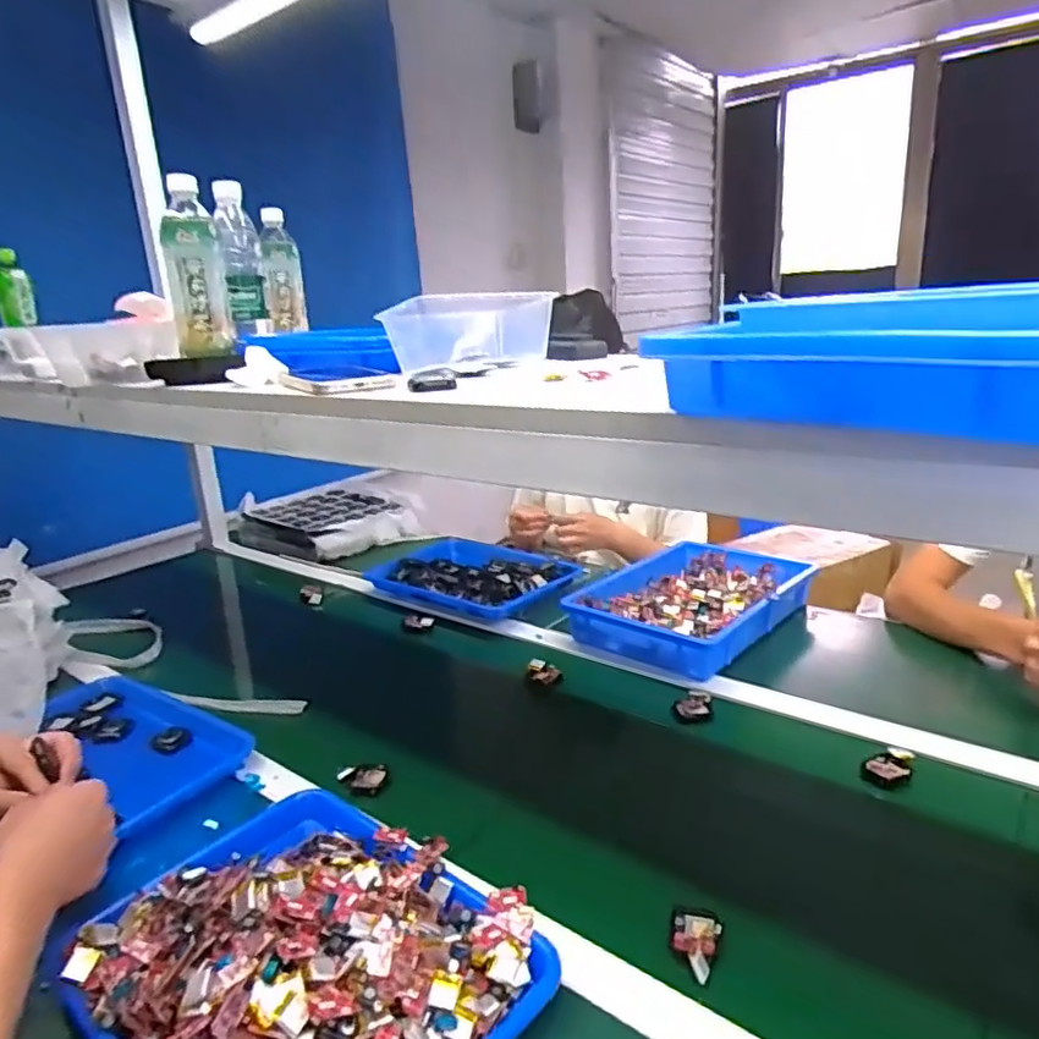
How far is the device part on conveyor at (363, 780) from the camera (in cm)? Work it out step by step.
Edges: (336, 780), (389, 780)
True size ≈ 5.7 cm
Apparent size = 389 − 336 = 53 px
Focal length ≈ 720 px
Depth = focal length × true size / apparent size = 720 × 5.7 / 53 = 77.4 cm
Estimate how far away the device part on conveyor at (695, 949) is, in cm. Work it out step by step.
Edges: (698, 911), (698, 985)
True size ≈ 5.8 cm
Apparent size = 985 − 911 = 74 px
Depth = focal length × true size / apparent size = 720 × 5.8 / 74 = 56.4 cm
